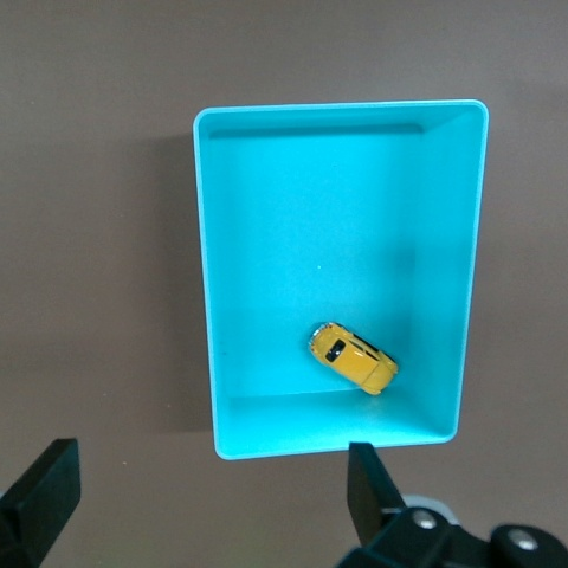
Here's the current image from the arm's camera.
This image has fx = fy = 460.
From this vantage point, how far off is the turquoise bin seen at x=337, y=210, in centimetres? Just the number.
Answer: 48.5
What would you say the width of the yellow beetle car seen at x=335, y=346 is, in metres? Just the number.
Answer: 0.044
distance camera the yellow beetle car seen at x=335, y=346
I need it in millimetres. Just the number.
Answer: 489
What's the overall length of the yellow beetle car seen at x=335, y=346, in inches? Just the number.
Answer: 3.9
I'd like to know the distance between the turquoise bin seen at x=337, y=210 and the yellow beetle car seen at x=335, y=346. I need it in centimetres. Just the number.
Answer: 14.5
